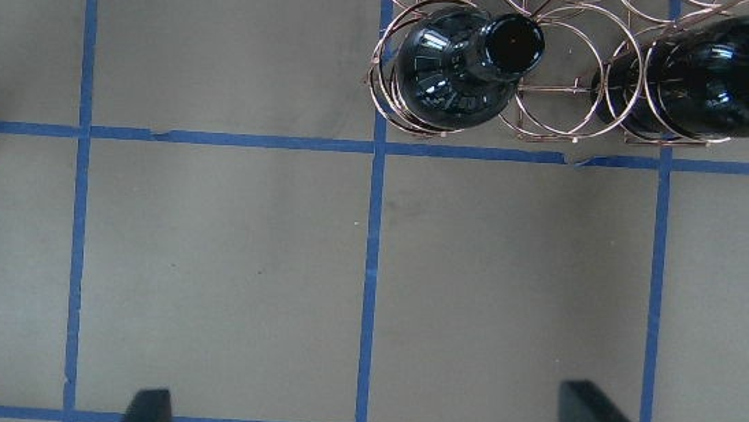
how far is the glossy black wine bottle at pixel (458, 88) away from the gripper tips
~0.219 m.
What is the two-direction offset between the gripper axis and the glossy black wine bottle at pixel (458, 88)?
0.065 m right, then 0.082 m up.
